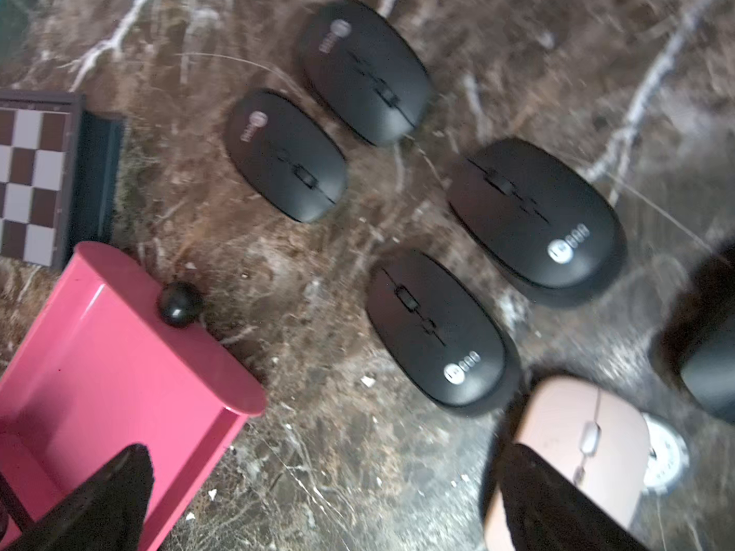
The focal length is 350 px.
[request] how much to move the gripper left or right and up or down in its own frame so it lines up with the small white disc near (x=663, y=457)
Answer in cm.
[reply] right: 18.5 / down: 8.6
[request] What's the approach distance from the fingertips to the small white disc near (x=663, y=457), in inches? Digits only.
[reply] 2.5
